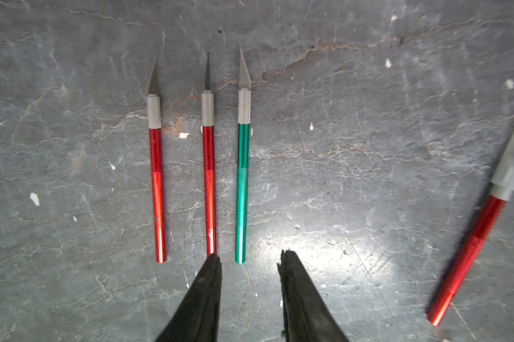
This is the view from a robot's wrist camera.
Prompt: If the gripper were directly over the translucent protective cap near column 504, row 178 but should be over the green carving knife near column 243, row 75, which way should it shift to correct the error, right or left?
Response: Left

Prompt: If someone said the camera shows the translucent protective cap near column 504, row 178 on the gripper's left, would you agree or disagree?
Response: Disagree

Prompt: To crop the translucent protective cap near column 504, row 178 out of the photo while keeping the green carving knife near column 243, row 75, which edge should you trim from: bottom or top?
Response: Bottom

